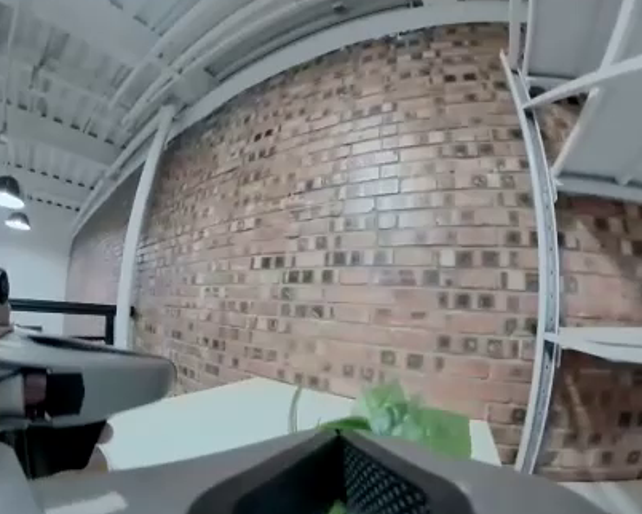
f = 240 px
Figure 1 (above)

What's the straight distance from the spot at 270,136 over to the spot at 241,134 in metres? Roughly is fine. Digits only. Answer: 0.25
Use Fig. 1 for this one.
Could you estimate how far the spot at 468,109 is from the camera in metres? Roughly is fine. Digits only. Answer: 0.71
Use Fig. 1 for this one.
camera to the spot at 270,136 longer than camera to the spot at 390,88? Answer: yes
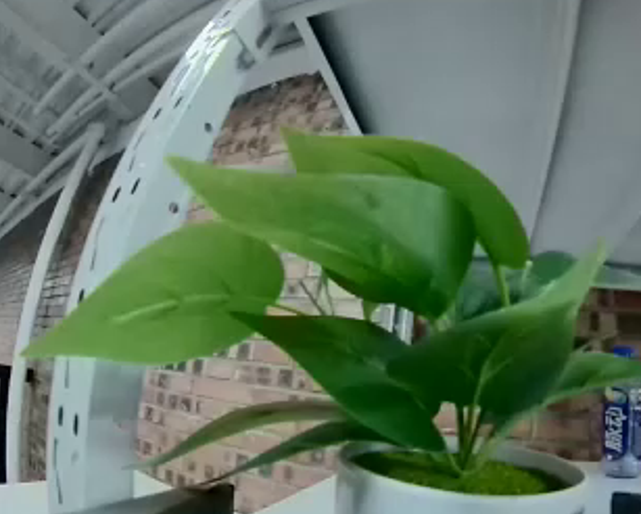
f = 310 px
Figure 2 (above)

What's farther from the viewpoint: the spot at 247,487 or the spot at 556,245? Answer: spot at 247,487
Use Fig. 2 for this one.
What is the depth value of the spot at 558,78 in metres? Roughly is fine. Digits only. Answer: 0.23
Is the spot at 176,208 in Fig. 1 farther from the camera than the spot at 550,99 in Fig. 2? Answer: yes
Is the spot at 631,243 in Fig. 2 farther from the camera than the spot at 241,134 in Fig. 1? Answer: no
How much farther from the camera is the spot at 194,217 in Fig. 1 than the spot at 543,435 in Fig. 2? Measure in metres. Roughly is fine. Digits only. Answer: 0.88
